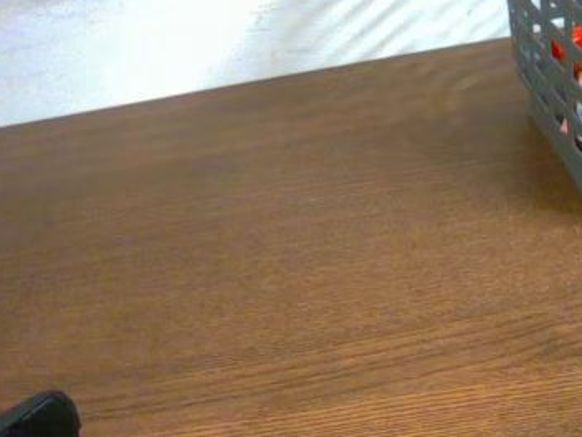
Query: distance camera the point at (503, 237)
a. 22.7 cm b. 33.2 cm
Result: b.
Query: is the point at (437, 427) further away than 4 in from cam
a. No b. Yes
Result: b.
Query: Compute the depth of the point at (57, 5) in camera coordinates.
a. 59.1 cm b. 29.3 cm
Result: a.
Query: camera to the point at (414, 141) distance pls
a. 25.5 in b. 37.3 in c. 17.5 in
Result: c.
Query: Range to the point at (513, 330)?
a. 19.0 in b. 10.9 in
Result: b.
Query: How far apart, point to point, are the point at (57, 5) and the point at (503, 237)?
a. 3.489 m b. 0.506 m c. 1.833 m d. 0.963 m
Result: b.
